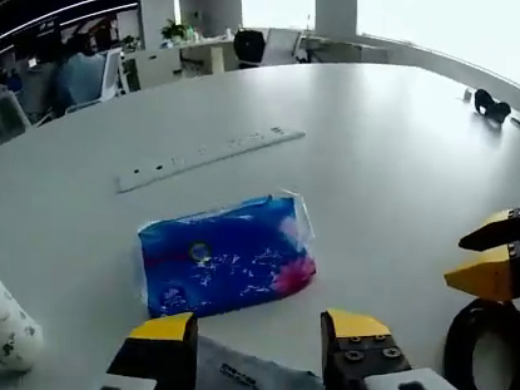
Pushing the white power strip to the blue plastic packet moves it, in depth from the camera, closer
Carrying the white power strip to the blue plastic packet means a horizontal move to the right in the frame.
Vertical direction in the photo, the blue plastic packet to the white power strip: up.
